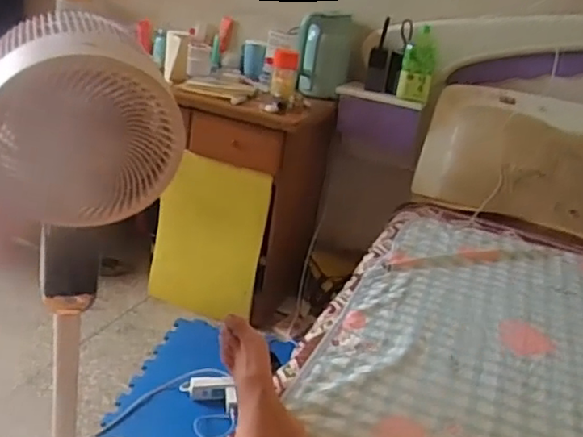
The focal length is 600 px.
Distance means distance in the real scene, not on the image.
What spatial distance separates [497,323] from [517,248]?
36.7 cm

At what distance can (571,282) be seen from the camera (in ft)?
4.447

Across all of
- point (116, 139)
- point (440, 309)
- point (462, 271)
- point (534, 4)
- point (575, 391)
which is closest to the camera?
point (116, 139)

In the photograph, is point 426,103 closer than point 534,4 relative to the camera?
No

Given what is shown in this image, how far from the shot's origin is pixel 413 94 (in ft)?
5.417

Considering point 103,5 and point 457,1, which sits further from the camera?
point 103,5

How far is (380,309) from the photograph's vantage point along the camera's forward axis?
1.149 metres

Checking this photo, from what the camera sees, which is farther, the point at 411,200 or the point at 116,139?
the point at 411,200

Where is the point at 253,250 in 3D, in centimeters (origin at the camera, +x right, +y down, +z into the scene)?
(-10.9, 9.2, 174.6)

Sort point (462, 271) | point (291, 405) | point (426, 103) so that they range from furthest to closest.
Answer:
point (426, 103) > point (462, 271) > point (291, 405)

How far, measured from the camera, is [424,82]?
5.325 feet

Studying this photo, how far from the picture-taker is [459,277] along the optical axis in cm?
130.4

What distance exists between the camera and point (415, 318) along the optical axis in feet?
3.696

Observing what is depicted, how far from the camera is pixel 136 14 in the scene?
79.29 inches

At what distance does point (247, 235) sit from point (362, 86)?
0.541m

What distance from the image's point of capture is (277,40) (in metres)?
1.874

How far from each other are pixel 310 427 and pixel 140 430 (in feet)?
2.219

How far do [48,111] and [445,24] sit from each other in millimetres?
1209

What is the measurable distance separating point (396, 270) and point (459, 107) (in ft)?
1.942

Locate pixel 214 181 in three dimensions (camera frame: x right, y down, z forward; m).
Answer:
(-0.222, -0.106, 1.740)

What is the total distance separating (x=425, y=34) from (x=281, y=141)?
47.5 centimetres

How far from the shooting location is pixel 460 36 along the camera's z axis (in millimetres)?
1624

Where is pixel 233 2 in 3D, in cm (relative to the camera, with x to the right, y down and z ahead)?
(-18.3, -68.4, 191.1)
